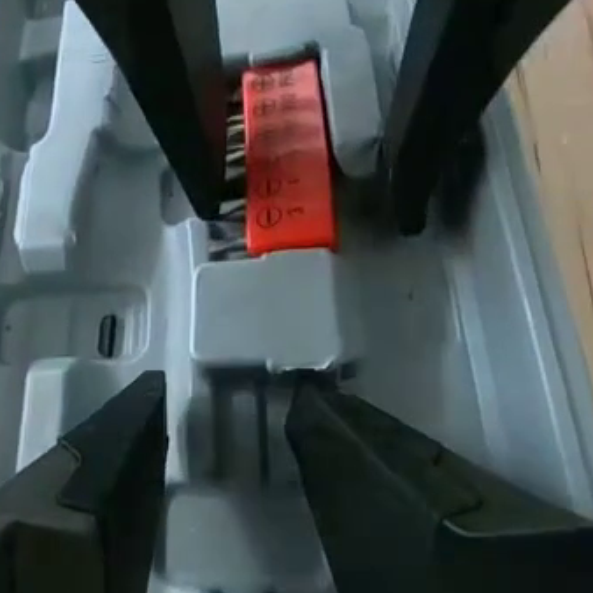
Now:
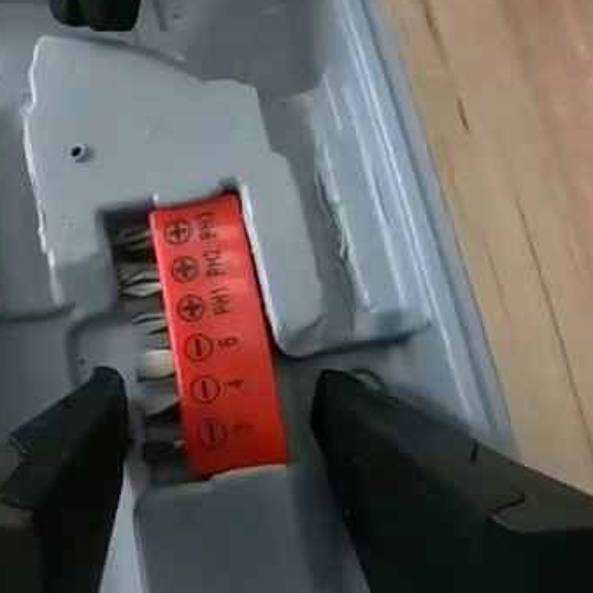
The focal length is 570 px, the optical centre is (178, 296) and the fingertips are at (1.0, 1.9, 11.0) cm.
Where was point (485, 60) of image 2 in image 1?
[572, 114]
